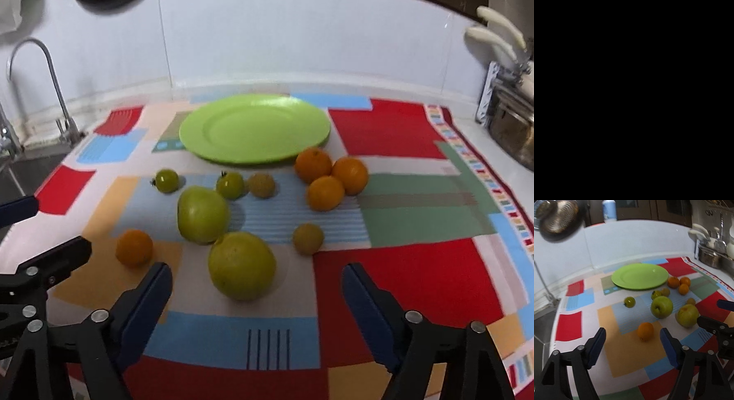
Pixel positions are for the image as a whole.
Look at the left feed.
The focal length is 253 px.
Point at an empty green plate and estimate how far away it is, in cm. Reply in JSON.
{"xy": [254, 128], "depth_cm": 36.9}
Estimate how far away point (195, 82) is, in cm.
45.5
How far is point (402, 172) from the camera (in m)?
0.284
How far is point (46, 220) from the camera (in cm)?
24.2
